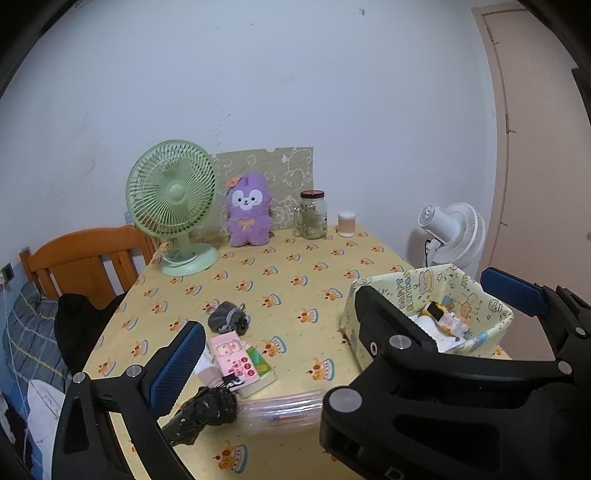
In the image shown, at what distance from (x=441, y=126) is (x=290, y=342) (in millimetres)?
1019

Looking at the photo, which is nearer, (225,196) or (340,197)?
(225,196)

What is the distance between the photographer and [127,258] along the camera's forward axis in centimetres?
66.5

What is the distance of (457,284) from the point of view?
0.983ft

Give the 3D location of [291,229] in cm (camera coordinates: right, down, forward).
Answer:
(-2.2, -9.7, 77.3)

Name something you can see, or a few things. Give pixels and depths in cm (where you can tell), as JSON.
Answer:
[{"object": "cotton swab tub", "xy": [347, 223], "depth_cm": 68.5}, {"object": "clear plastic pack", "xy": [284, 406]}, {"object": "purple plush bunny", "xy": [248, 210], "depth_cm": 62.9}, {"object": "green desk fan", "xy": [173, 206], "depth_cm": 41.1}, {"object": "wooden chair", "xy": [85, 262]}, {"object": "glass jar", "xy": [314, 214]}]

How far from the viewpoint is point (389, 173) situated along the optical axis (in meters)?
0.77

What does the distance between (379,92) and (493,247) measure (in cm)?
101.8

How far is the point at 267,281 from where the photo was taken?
0.48 m

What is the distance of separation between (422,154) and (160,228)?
0.94 metres

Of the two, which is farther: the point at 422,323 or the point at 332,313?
the point at 332,313

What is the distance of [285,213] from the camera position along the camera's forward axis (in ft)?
2.50

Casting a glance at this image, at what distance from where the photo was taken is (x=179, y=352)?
0.266ft

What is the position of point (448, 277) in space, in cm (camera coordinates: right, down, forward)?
(25.1, 3.3, 31.9)

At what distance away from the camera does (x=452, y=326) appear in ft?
0.84

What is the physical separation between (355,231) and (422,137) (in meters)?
0.51

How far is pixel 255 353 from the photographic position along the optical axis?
0.924 ft

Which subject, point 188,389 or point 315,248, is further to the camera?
point 315,248
